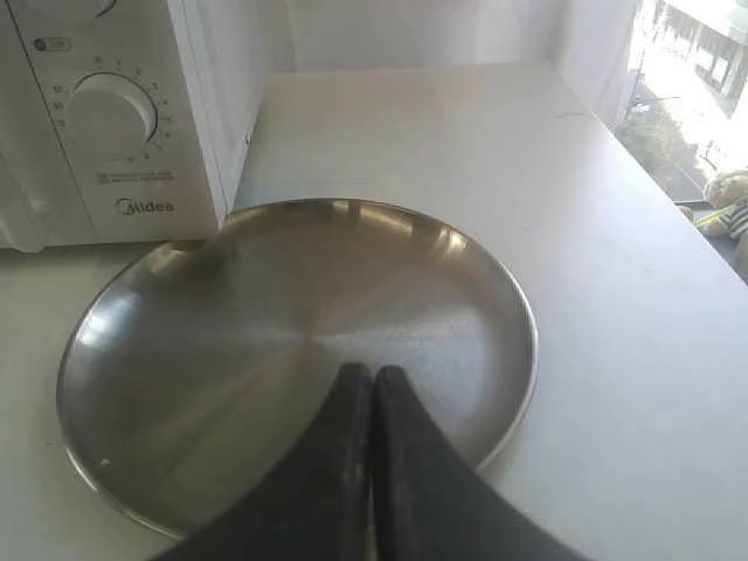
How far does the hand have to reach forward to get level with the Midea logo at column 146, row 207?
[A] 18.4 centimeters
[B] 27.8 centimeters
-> B
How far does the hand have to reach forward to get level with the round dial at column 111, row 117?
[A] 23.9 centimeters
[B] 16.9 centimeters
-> A
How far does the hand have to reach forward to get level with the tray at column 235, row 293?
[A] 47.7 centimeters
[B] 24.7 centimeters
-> B
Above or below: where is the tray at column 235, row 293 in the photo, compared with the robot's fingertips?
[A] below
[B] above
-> B
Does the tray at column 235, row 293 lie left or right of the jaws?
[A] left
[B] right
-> A
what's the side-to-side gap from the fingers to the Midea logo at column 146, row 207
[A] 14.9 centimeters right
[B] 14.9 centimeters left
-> B
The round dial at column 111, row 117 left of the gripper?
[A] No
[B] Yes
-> B
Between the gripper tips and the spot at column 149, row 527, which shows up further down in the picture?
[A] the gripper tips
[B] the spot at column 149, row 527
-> B
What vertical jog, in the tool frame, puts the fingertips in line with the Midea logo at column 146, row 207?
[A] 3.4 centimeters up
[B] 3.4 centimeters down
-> B
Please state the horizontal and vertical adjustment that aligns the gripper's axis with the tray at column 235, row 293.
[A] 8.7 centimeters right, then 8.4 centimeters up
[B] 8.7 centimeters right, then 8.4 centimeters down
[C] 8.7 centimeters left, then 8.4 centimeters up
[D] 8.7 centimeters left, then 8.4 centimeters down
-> D
